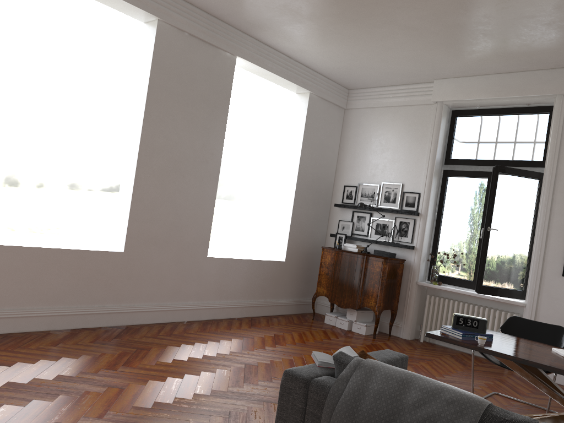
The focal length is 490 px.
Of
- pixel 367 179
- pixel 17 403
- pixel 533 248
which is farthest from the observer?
pixel 367 179

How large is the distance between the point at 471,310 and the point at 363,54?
3957 millimetres

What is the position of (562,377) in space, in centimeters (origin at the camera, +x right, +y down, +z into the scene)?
(349, 193, 608)

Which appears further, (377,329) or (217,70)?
(377,329)

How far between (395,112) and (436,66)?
1.22 m

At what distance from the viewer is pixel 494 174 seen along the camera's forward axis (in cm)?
658

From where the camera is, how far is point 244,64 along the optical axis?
6.97 m

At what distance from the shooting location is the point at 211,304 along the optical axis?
6835mm

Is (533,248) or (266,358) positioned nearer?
(266,358)

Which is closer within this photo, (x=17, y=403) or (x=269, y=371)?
(x=17, y=403)

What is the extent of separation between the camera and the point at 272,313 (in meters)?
7.81

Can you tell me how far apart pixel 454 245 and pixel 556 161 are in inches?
72.6

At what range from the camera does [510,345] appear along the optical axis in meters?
4.08

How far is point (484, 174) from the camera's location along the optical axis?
23.7 feet

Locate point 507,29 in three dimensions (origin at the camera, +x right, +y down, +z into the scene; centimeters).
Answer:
(252, -216, 546)

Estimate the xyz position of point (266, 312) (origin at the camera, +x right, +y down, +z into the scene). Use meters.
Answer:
(-0.24, 1.43, 7.71)

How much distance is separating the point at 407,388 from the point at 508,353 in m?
1.65

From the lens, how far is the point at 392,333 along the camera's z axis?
25.1 feet

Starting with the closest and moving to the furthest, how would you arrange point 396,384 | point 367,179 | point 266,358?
1. point 396,384
2. point 266,358
3. point 367,179

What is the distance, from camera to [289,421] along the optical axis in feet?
9.17

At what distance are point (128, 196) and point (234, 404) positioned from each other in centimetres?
297

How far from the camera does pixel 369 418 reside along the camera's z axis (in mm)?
2438

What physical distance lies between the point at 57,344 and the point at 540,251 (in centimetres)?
584
